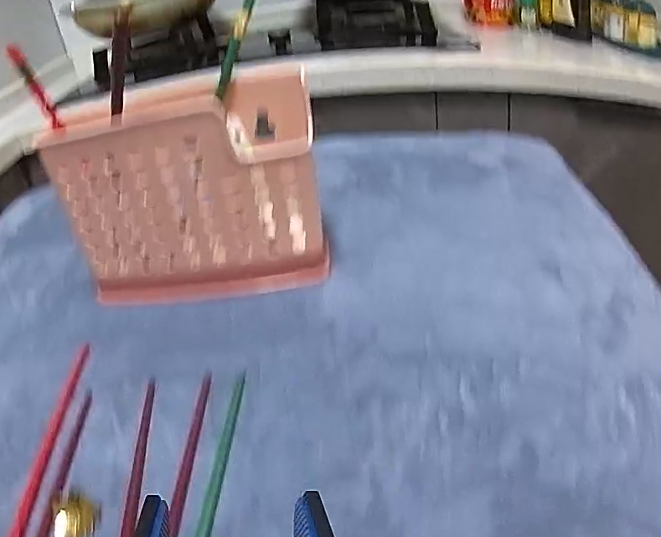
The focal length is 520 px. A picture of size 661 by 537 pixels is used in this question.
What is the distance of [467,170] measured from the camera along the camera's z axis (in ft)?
1.720

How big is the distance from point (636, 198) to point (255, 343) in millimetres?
836

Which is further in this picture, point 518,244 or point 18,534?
point 518,244

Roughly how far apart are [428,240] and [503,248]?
62 mm

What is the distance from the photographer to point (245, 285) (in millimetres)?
379

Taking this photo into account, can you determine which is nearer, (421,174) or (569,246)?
(569,246)

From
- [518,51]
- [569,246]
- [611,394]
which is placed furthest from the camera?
[518,51]

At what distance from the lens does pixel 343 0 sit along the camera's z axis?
0.913 m

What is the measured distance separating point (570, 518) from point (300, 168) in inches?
10.19

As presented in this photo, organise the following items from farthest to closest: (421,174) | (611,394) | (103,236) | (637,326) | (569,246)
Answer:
(421,174) > (569,246) > (103,236) > (637,326) > (611,394)

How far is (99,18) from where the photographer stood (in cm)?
83.5

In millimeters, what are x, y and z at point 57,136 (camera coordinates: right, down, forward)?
(-175, -97, 306)

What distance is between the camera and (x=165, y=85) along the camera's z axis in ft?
2.579

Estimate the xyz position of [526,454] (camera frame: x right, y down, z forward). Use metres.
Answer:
(0.107, 0.091, 0.249)

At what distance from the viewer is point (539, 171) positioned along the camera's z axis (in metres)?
0.522

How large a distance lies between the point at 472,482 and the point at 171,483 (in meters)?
0.159

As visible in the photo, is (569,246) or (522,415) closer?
(522,415)

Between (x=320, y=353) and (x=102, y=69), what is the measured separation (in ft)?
2.876

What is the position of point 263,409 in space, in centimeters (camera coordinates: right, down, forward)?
(-3.8, 8.0, 28.8)

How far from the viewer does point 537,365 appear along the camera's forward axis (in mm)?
300

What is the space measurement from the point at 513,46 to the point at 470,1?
0.277 m

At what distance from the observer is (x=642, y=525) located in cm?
20.6

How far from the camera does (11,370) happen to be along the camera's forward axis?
1.094 feet
